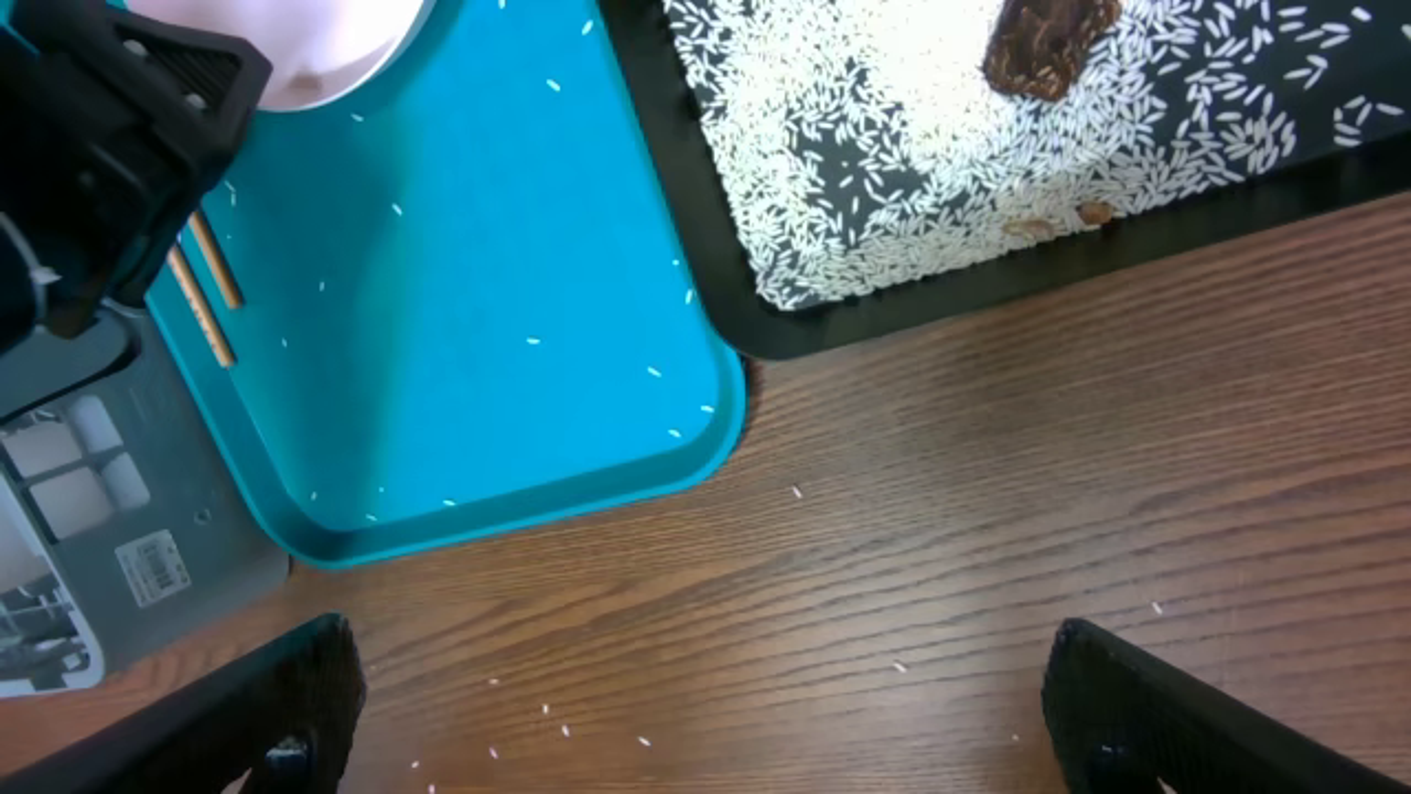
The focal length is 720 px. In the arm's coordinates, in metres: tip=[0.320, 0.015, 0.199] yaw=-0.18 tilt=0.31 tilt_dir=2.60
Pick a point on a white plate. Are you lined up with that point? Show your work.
White plate: pixel (331, 43)
Where the gripper would land: (847, 336)
Error right in the image ≈ -0.229 m
Error up in the image ≈ 0.110 m
Image right, in the arm's axes = (cos(yaw), sin(yaw)) = (cos(-0.18), sin(-0.18)) = (0.984, -0.179)
Image up, in the arm's axes = (-sin(yaw), cos(yaw)) = (0.179, 0.984)
Move = error right × image right + error up × image up = -0.229 × (0.984, -0.179) + 0.110 × (0.179, 0.984) = (-0.206, 0.149) m
New position = tip + move = (0.320, 0.015) + (-0.206, 0.149) = (0.114, 0.164) m
Length of the move = √((-0.206)² + 0.149²) = 0.254 m
Lined up (within 0.02 m)? 0.254 ≥ 0.02, so no
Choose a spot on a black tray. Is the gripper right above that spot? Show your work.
Black tray: pixel (1359, 175)
Where the gripper would land: (847, 336)
Error right in the image ≈ 0.146 m
Error up in the image ≈ 0.060 m
Image right, in the arm's axes = (cos(yaw), sin(yaw)) = (cos(-0.18), sin(-0.18)) = (0.984, -0.179)
Image up, in the arm's axes = (-sin(yaw), cos(yaw)) = (0.179, 0.984)
Move = error right × image right + error up × image up = 0.146 × (0.984, -0.179) + 0.060 × (0.179, 0.984) = (0.154, 0.033) m
New position = tip + move = (0.320, 0.015) + (0.154, 0.033) = (0.474, 0.048) m
Length of the move = √(0.154² + 0.033²) = 0.157 m
Lined up (within 0.02 m)? 0.157 ≥ 0.02, so no
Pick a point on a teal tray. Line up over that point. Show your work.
Teal tray: pixel (481, 387)
Where the gripper would land: (847, 336)
Error right in the image ≈ -0.170 m
Error up in the image ≈ -0.042 m
Image right, in the arm's axes = (cos(yaw), sin(yaw)) = (cos(-0.18), sin(-0.18)) = (0.984, -0.179)
Image up, in the arm's axes = (-sin(yaw), cos(yaw)) = (0.179, 0.984)
Move = error right × image right + error up × image up = -0.170 × (0.984, -0.179) + (-0.042) × (0.179, 0.984) = (-0.175, -0.011) m
New position = tip + move = (0.320, 0.015) + (-0.175, -0.011) = (0.145, 0.004) m
Length of the move = √((-0.175)² + (-0.011)²) = 0.175 m
Lined up already (within 0.02 m)? 0.175 ≥ 0.02, so no
